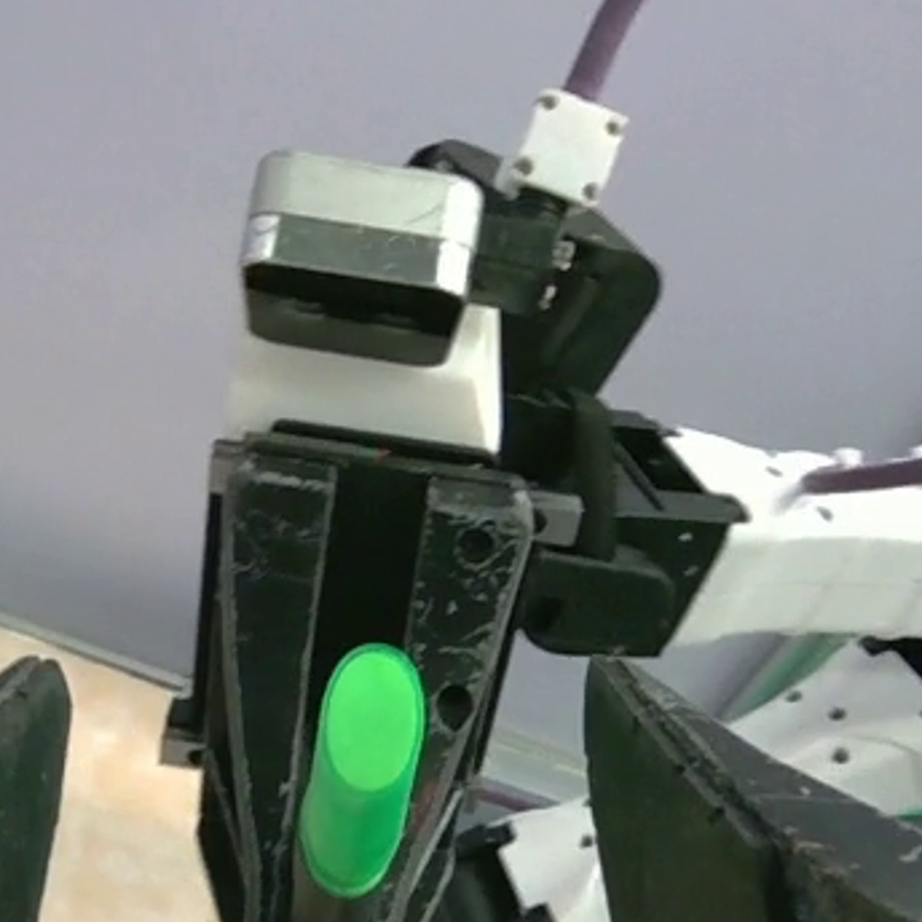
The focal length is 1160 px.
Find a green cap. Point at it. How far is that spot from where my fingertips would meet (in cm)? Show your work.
Where the fingertips would meet: at (321, 687), depth ≈ 14.9 cm
Green cap: at (371, 711), depth ≈ 17.5 cm
Ahead = object depth - fingertip depth = 17.5 - 14.9 = 2.6 cm
Right of the fingertips ≈ 0.7 cm
Down from the fingertips ≈ 0.7 cm
Straight-line distance = √(ahead² + right² + down²) = √(2.6² + 0.7² + 0.7²) = 2.8 cm
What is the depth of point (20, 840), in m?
0.12
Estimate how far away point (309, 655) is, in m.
0.24
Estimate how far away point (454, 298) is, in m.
0.21
